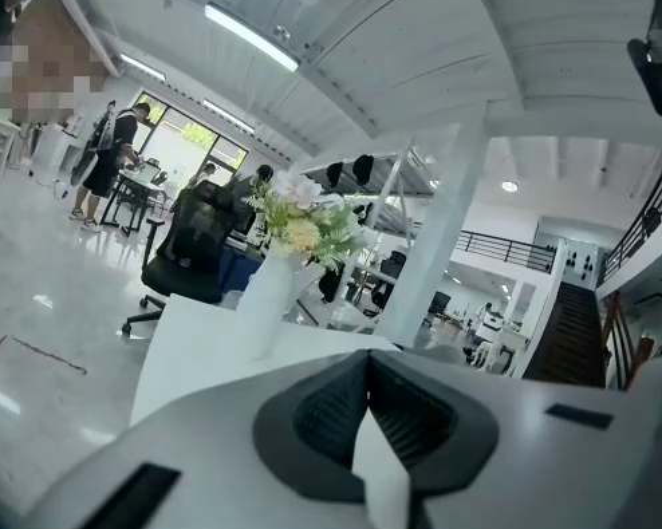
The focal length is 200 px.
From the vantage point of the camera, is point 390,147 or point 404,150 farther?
point 390,147

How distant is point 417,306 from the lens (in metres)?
1.315

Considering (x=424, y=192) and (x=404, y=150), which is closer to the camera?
(x=404, y=150)

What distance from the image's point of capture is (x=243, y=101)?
117.20 inches

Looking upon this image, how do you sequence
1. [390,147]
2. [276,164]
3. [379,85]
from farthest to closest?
[276,164]
[390,147]
[379,85]

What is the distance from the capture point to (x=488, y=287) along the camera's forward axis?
521.7cm

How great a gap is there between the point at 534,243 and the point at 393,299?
6339 millimetres

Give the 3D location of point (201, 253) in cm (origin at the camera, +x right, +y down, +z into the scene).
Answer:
(-102.8, -7.2, 150.4)

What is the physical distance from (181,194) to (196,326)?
58.11 inches

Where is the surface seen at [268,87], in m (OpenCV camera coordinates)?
(-1.090, -2.747, 2.512)

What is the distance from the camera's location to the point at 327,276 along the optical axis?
4.105 ft

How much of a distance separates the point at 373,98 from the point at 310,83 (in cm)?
78.4

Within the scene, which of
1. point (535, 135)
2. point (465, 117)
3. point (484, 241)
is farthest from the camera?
point (484, 241)

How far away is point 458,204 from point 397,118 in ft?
5.365

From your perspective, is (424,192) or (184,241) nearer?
(184,241)

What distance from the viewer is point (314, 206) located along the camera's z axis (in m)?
0.330

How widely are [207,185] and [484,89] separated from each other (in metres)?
2.516

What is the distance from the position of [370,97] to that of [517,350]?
145.81 inches

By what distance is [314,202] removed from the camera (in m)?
0.326

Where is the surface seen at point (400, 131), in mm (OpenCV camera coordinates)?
(810, -1641, 2081)

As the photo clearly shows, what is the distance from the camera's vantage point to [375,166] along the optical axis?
154.9 cm

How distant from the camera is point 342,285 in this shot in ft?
4.010

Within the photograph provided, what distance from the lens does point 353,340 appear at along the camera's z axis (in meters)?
0.693
